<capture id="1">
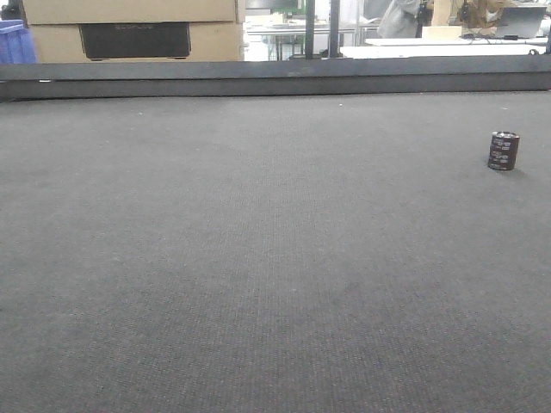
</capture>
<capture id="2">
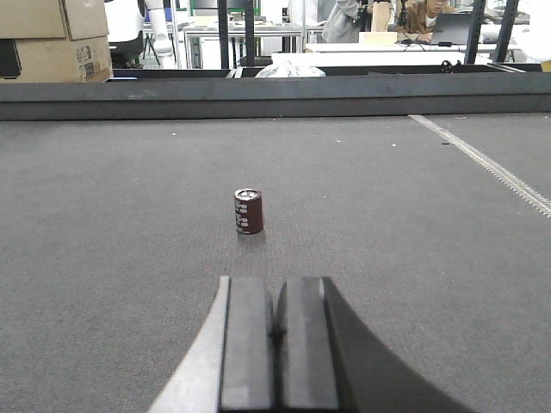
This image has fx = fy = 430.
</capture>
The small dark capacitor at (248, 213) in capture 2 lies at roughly 0.439 m from the camera.
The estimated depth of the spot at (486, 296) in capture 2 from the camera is 0.355 m.
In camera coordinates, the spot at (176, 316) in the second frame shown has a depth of 0.337 m.
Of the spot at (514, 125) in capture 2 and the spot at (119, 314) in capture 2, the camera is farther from the spot at (514, 125) in capture 2.
